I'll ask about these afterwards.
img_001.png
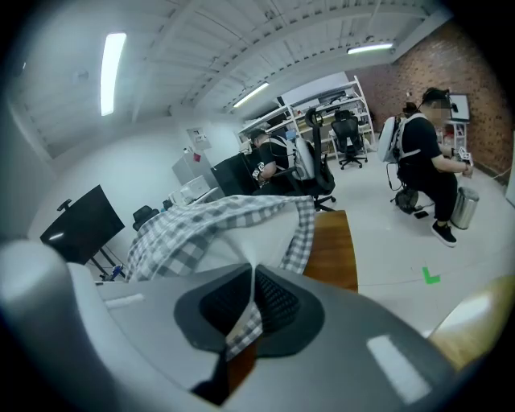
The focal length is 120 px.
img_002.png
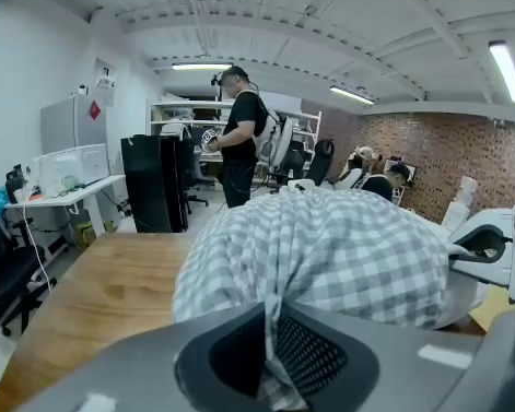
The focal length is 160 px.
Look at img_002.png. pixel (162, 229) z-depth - 143.2cm
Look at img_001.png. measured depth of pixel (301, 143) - 98.3cm
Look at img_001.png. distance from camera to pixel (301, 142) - 98.6cm
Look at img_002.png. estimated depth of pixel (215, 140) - 119.8cm
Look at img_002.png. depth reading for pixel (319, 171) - 136.5cm
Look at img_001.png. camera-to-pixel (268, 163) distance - 115.7cm
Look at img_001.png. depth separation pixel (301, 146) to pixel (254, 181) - 91.6cm
